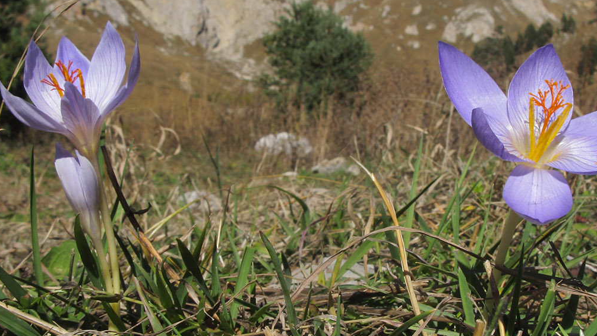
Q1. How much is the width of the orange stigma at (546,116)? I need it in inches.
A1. 0.5 inches

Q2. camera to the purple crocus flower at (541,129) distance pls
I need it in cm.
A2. 19.8 centimeters

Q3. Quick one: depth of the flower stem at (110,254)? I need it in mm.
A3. 208 millimeters

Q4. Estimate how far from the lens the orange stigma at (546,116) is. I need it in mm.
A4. 193 millimeters

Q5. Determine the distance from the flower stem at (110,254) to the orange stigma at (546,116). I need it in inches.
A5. 6.9 inches

